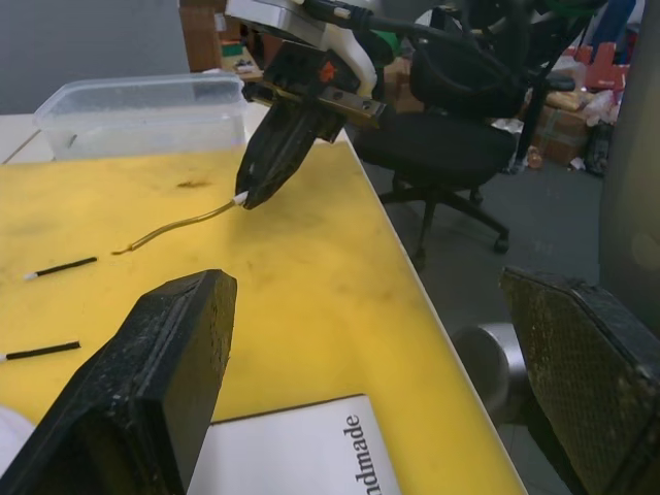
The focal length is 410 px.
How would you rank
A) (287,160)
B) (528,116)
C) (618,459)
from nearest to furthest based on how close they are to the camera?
(618,459) < (287,160) < (528,116)

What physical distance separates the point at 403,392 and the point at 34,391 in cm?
17.8

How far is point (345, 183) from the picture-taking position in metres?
0.361

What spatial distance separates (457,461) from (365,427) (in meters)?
0.041

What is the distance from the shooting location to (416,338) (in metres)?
0.222

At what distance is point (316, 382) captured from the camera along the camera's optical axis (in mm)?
199

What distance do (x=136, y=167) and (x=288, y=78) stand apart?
20.8 cm

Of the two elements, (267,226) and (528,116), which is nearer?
(267,226)

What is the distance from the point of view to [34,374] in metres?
0.201

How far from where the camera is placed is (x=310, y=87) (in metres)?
0.250

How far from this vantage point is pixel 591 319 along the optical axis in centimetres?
6.9

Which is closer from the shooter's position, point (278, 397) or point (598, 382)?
point (598, 382)

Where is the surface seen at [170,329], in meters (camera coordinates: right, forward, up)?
(-0.026, 0.066, -0.014)

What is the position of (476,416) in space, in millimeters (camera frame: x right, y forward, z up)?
(68, 185, -80)

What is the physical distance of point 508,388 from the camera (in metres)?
0.321

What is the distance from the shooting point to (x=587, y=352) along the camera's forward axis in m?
0.069

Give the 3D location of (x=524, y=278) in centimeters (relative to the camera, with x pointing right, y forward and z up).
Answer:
(4.4, 9.2, -0.8)

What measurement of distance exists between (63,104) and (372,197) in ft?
1.167

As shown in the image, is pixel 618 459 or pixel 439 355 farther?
pixel 439 355

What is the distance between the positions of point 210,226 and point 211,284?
0.236 m

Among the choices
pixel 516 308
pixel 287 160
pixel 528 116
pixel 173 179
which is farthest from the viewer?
pixel 528 116

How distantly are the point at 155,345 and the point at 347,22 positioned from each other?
0.702ft

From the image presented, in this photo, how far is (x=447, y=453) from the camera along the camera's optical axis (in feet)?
0.562
